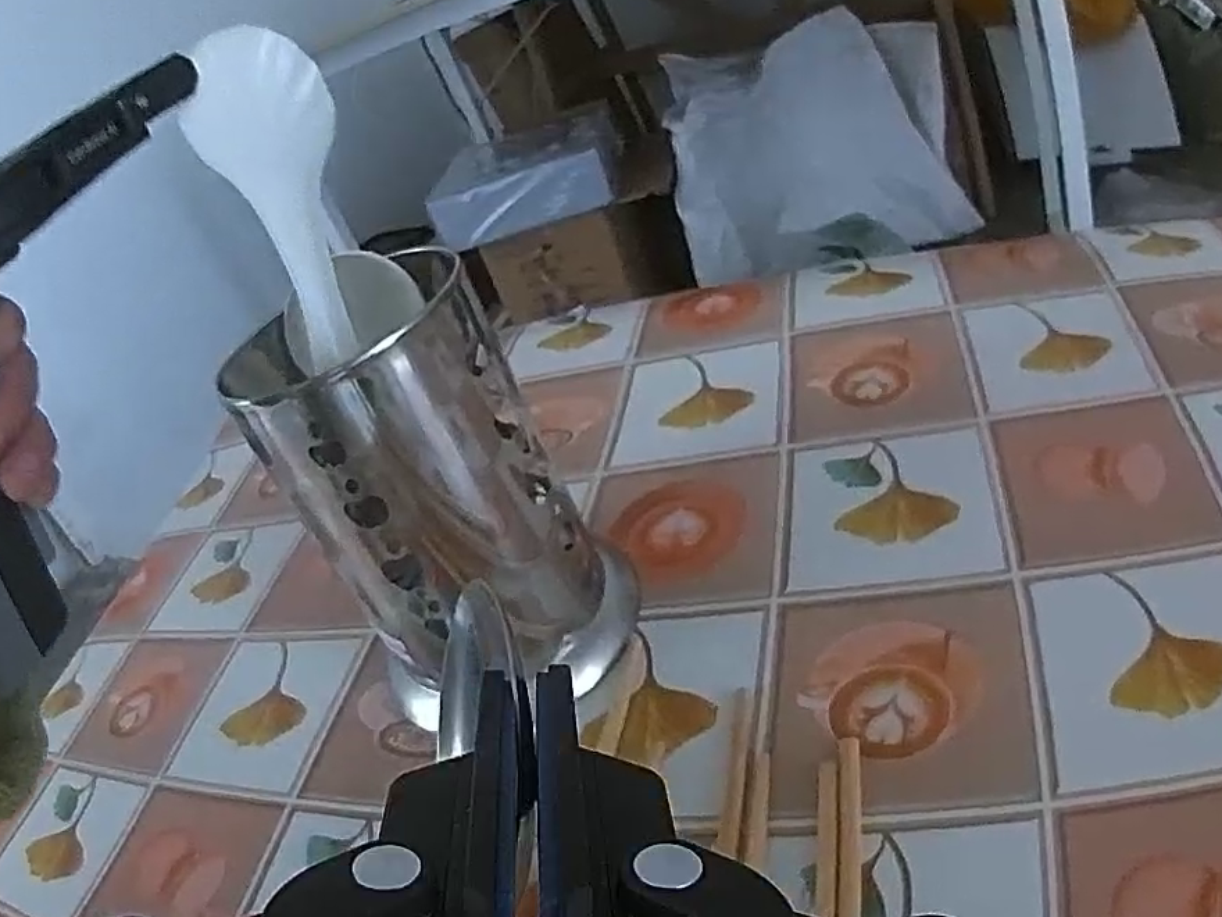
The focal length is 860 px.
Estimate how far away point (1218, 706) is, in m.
0.207
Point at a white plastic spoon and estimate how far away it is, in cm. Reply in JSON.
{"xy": [274, 131], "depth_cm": 28.6}
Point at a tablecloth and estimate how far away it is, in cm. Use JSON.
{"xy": [1139, 549], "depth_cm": 26.7}
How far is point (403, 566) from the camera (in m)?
0.291
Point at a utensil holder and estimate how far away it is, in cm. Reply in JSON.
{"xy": [432, 466], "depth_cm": 27.5}
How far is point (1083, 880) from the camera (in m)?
0.192
